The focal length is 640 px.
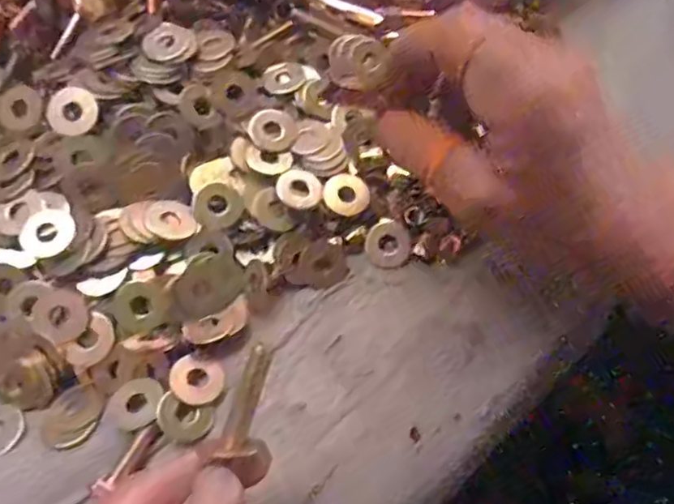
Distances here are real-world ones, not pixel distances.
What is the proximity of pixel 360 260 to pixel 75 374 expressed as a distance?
0.410 ft

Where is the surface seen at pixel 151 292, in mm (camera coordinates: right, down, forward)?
(-75, 17, 266)

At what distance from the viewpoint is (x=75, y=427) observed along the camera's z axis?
255 mm

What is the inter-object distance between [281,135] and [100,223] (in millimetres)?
86

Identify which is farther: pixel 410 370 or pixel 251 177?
pixel 251 177

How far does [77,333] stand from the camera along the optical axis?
260mm

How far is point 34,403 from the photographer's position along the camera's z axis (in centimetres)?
26.1

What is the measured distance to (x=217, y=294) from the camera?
0.903 feet

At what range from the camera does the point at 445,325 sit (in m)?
0.269

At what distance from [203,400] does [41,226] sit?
9.6cm

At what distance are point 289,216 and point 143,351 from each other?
0.083m

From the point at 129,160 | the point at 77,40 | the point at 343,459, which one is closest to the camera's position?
the point at 343,459

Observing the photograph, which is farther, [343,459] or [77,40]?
[77,40]

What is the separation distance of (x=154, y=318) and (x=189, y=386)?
32mm

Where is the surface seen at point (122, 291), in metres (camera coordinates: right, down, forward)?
(-0.086, 0.016, 0.263)

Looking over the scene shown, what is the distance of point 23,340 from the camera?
10.26 inches

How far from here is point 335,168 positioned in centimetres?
29.4

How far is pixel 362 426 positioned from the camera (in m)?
0.253

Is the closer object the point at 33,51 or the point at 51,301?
the point at 51,301

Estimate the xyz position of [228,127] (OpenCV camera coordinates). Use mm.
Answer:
(-49, -56, 292)

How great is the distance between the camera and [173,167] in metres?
0.281

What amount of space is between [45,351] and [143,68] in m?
0.128

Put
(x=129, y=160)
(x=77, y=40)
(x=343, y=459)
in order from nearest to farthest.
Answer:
(x=343, y=459) < (x=129, y=160) < (x=77, y=40)
